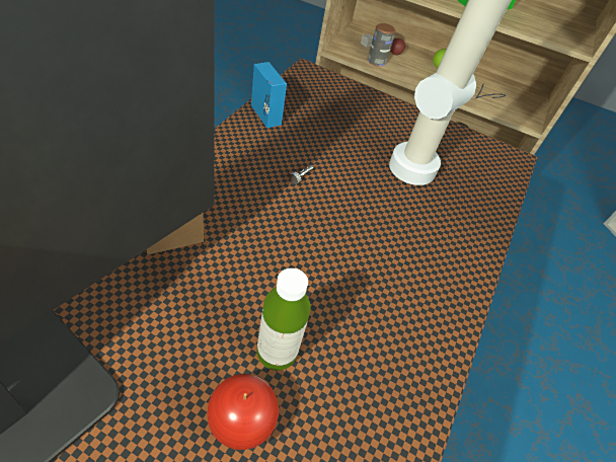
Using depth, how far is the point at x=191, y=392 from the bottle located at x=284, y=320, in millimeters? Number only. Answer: 149
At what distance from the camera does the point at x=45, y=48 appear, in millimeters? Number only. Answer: 299
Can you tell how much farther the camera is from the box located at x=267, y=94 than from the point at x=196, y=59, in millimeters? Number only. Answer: 400
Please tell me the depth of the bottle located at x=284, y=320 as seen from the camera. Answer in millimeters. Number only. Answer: 474
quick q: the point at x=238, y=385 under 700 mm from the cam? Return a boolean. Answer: True
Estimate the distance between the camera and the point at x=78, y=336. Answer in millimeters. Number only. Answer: 545
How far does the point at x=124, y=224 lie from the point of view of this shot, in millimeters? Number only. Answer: 462
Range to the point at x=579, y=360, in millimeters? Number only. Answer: 1580
